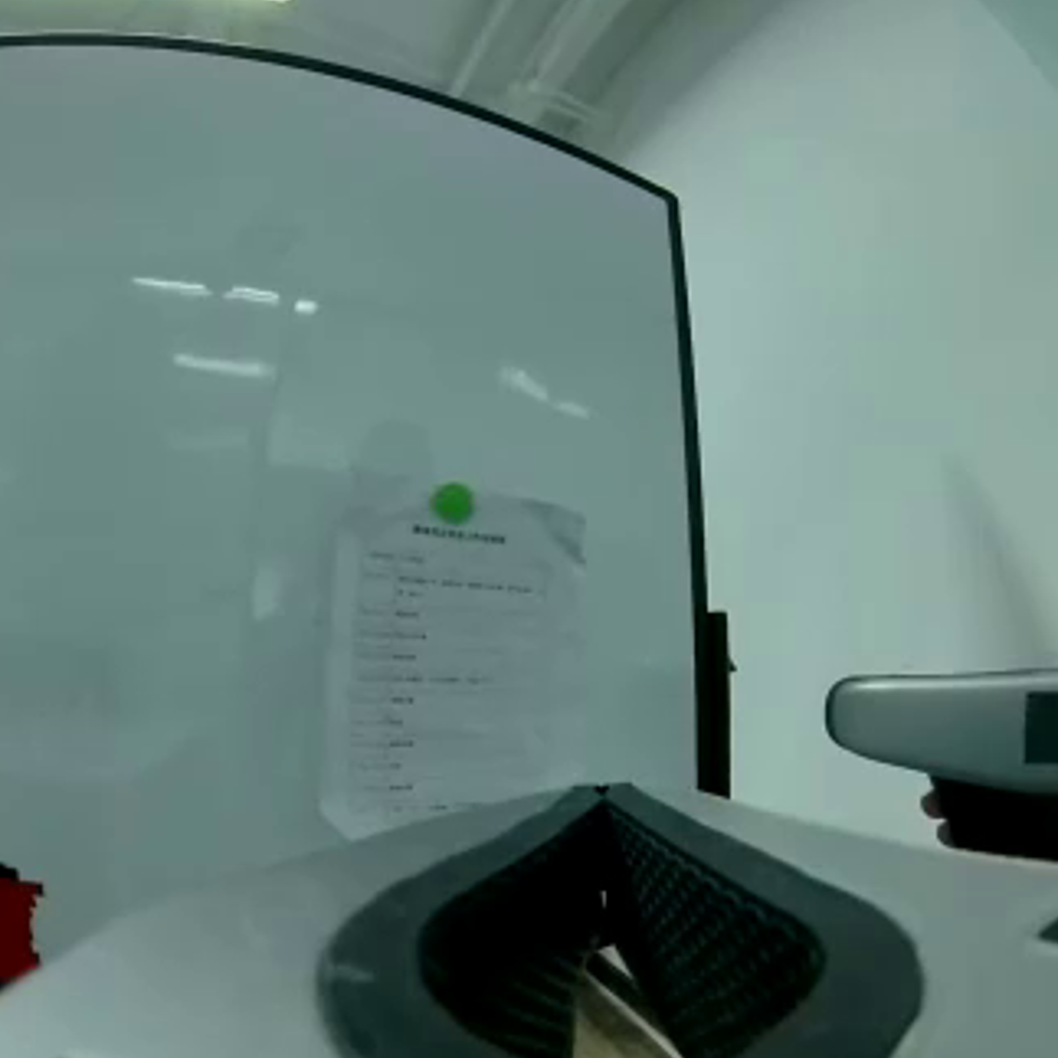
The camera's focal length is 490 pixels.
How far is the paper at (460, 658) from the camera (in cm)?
40.8
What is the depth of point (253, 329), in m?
0.334
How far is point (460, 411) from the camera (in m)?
0.416
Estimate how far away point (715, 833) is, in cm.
8.3
